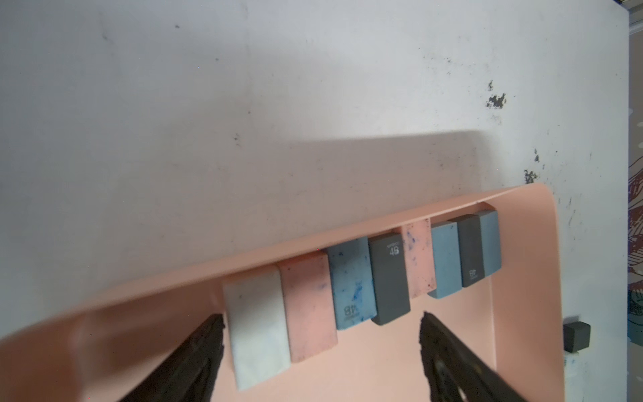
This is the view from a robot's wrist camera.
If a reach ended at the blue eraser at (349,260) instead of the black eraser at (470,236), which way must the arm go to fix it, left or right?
right
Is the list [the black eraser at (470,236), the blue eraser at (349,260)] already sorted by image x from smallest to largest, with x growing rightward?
no
